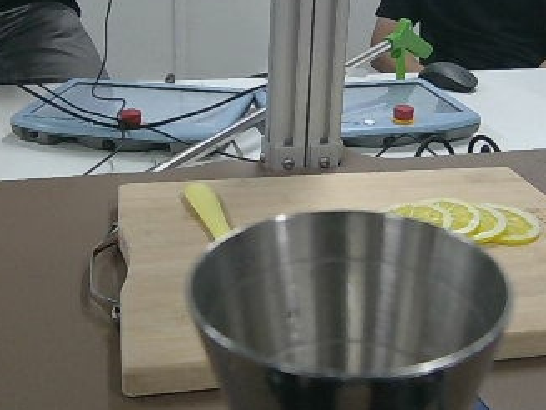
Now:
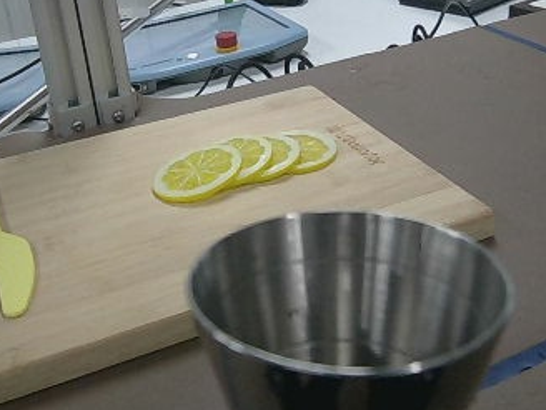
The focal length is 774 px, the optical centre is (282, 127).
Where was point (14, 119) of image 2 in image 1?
[203, 149]
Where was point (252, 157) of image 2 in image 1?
[461, 220]
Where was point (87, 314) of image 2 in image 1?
hidden
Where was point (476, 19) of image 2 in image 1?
out of view
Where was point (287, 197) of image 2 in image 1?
hidden
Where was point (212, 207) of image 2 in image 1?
hidden
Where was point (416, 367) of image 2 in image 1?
on the gripper
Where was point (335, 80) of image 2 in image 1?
[529, 167]
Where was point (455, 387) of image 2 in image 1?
on the gripper
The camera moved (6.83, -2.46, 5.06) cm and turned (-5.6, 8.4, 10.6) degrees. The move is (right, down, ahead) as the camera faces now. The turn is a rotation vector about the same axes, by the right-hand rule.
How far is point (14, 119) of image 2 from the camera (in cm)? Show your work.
Match in image 1: (203, 149)
Lens distortion: small
Corrected for the turn = (203, 149) rotated by (5.6, -8.4, -10.6) degrees = (85, 98)
Parallax in x = 85 - 14 = 71 px
Pixels from centre = 85 - 282 = -197 px
Depth = (focal length · move right - pixels from centre · move ahead) / parallax = (774 · 6.83 - (-197) · 5.06) / 71 = (5286.42 - (-996.82)) / 71 = 6283.24 / 71 = 88.5 cm
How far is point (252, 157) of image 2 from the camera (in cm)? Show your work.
Match in image 1: (461, 220)
Lens distortion: small
Corrected for the turn = (461, 220) rotated by (5.6, -8.4, -10.6) degrees = (351, 120)
Parallax in x = 351 - 252 = 99 px
Pixels from centre = 351 - 282 = 69 px
Depth = (focal length · move right - pixels from centre · move ahead) / parallax = (774 · 6.83 - 69 · 5.06) / 99 = (5286.42 - 349.14) / 99 = 4937.28 / 99 = 49.9 cm
